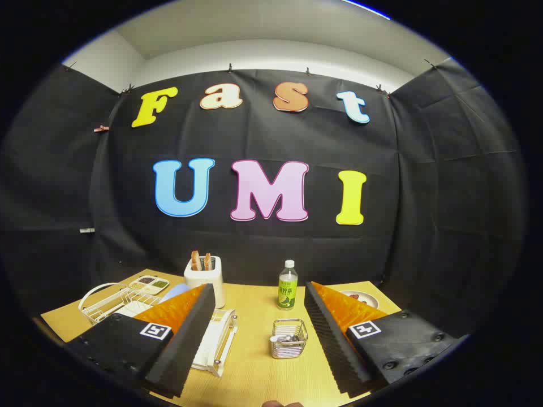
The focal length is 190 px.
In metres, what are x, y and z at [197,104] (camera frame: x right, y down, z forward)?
(-0.397, -0.628, 0.820)

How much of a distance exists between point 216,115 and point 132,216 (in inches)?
29.52

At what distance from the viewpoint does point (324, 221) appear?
84.6 cm

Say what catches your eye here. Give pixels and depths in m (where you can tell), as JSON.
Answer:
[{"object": "white toaster", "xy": [206, 278], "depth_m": 0.489}, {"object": "wooden counter", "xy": [258, 368]}, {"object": "clear bottle", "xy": [288, 285]}, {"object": "white wire rack", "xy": [115, 302]}, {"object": "pale blue plate", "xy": [174, 293]}, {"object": "white dish rack", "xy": [218, 342], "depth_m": 0.281}]

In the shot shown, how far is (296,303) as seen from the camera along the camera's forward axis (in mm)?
580

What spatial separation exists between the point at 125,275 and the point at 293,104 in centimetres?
144.7

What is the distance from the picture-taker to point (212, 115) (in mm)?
823

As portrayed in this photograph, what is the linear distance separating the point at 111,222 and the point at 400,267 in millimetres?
1648

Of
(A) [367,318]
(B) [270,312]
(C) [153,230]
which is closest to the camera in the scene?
(A) [367,318]

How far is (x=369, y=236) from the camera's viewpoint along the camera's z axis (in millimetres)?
867

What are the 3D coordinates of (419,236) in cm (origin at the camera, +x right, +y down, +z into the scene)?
(78.6, 18.6, 72.6)

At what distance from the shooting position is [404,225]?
2.726 ft

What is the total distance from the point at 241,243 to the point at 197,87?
3.437 feet

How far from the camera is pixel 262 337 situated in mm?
381

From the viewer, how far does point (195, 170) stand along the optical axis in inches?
31.50

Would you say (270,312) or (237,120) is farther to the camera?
(237,120)

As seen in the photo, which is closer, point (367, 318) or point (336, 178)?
point (367, 318)

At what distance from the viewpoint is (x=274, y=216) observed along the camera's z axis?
82.5cm
